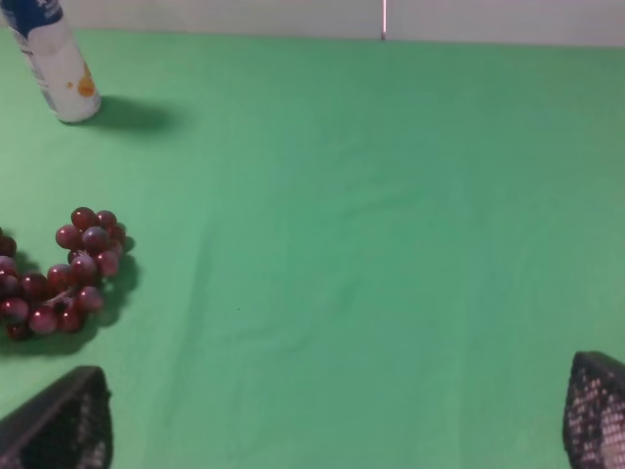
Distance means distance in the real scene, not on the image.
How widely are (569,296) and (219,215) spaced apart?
10.77 inches

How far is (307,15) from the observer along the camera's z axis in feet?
2.11

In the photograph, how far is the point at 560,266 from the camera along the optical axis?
0.43 meters

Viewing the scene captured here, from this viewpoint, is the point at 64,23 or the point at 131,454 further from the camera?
the point at 64,23

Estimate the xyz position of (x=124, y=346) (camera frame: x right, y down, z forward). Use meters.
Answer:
(-0.129, 0.075, 0.409)

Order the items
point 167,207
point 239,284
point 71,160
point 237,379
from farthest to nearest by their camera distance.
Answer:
point 71,160
point 167,207
point 239,284
point 237,379

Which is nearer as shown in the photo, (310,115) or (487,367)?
(487,367)

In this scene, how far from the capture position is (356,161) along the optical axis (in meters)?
0.52

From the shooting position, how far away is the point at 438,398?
367mm

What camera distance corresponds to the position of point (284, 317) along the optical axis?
416 mm

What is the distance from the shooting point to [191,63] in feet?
2.12

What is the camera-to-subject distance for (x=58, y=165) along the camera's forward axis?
547 mm

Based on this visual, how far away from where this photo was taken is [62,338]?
41.7 centimetres

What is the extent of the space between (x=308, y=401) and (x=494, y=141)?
0.30 m

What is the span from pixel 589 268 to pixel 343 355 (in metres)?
0.19

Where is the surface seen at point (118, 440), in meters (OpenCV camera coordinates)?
(-0.117, 0.124, 0.363)

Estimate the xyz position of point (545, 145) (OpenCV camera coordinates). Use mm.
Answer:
(206, -81, 521)

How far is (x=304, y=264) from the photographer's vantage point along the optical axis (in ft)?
1.47

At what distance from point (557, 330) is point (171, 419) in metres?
0.26

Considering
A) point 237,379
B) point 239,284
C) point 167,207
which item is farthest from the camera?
point 167,207

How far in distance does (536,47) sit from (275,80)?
0.908ft

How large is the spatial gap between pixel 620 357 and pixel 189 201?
1.122ft
